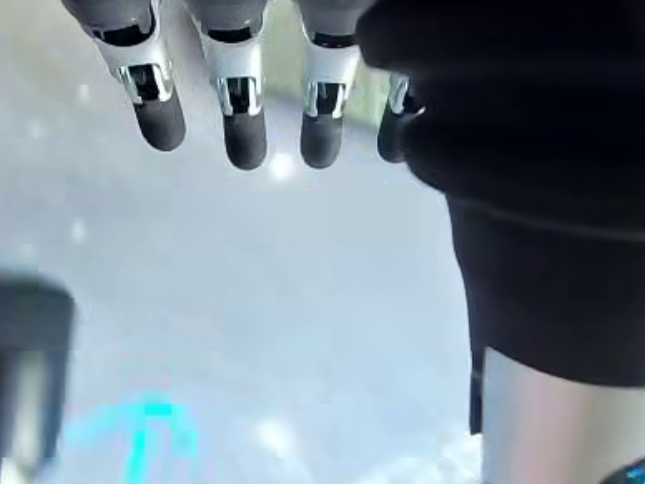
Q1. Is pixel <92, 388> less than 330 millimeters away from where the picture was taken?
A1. yes

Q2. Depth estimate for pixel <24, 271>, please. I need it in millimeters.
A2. 134 millimeters

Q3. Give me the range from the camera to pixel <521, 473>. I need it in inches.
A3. 3 inches

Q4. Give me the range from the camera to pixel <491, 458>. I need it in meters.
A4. 0.08 meters

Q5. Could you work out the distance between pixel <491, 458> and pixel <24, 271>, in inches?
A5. 5 inches

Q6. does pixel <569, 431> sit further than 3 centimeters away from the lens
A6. yes

